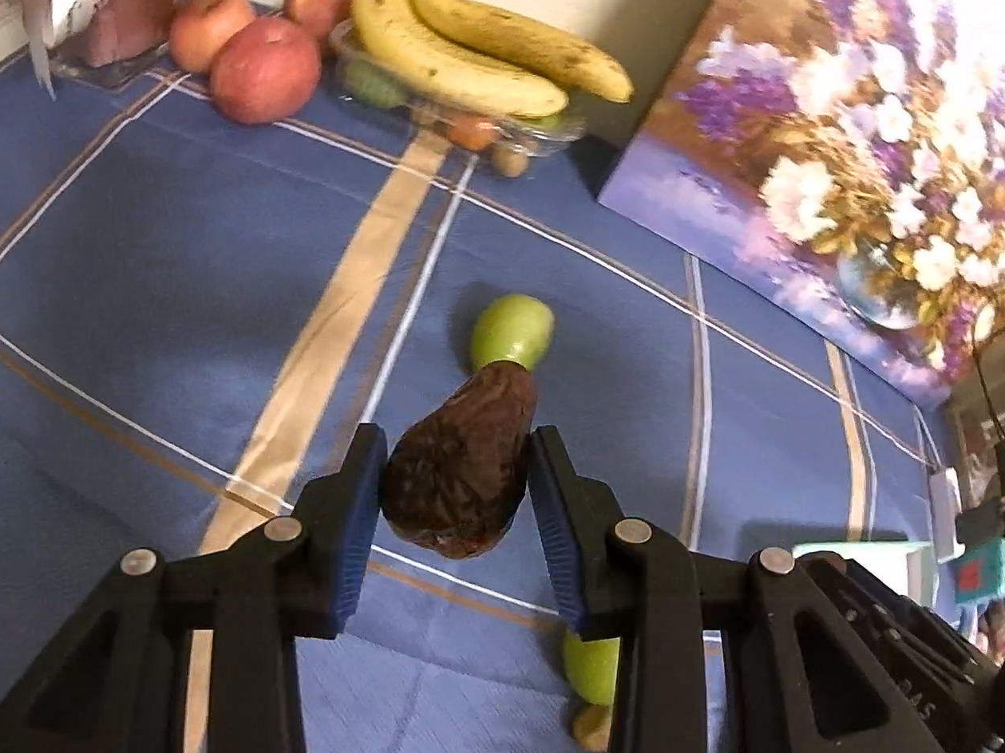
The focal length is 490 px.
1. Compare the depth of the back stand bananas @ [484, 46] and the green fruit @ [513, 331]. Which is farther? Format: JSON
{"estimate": "back stand bananas"}
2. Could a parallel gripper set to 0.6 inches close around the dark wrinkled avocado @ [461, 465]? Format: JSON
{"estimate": false}
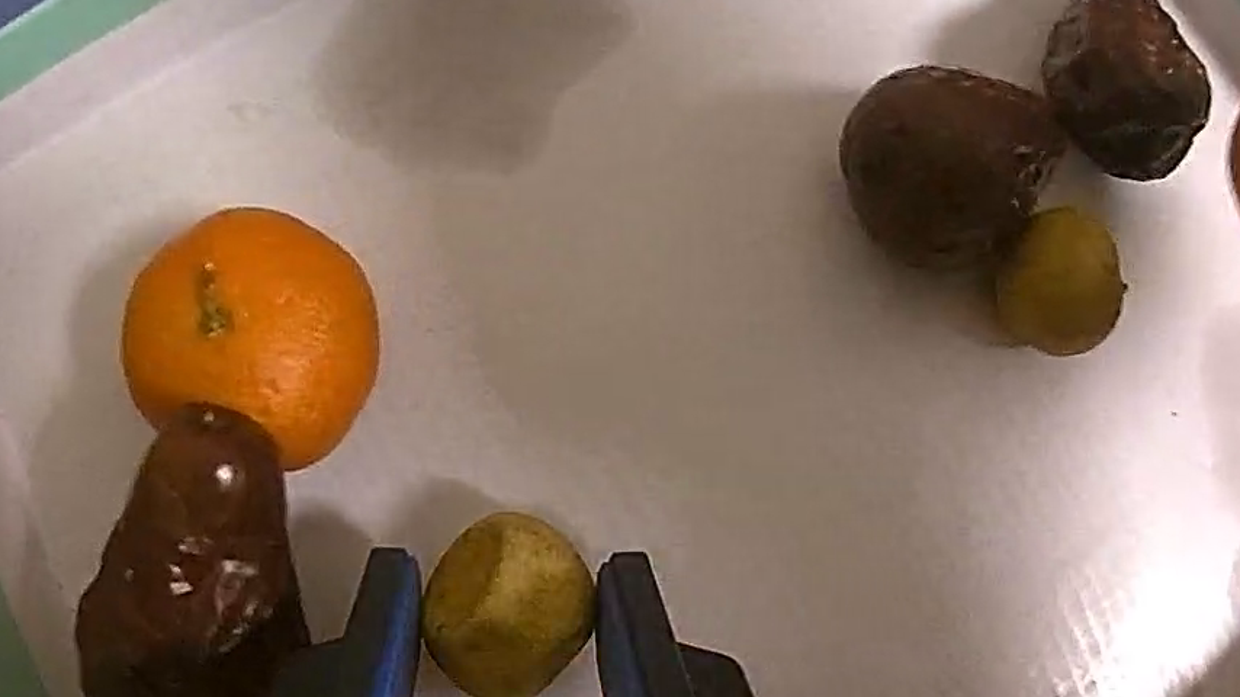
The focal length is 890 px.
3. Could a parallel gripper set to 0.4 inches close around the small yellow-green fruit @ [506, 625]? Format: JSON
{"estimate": false}
